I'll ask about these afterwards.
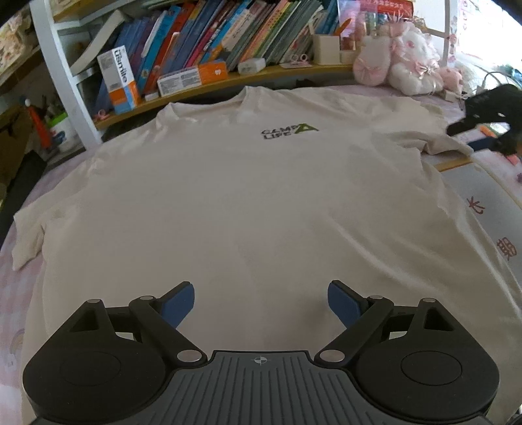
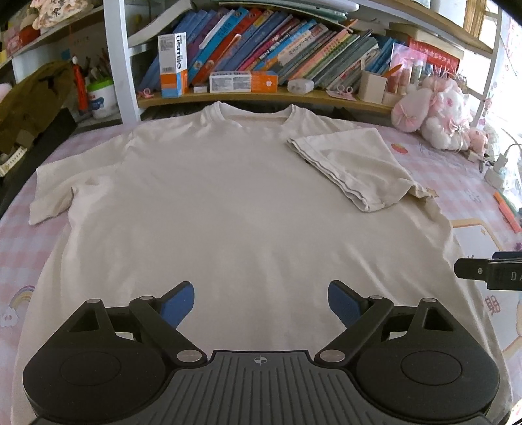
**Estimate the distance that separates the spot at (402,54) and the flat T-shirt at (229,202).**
Approx. 578 mm

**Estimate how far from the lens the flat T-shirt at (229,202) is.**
Approx. 276 mm

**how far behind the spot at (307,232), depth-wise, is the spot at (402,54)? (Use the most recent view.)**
Approx. 174 mm

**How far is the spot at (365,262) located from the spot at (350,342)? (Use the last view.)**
Approx. 174 mm

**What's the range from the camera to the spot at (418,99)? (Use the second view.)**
Approx. 426 mm

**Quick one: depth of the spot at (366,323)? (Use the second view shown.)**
Approx. 77 mm

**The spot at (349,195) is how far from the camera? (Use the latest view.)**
Approx. 293 mm

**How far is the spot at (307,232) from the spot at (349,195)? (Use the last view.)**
Approx. 89 mm

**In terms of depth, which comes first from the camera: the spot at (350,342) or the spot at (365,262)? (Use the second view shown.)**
The spot at (350,342)

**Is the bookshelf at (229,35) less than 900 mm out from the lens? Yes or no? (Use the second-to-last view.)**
Yes

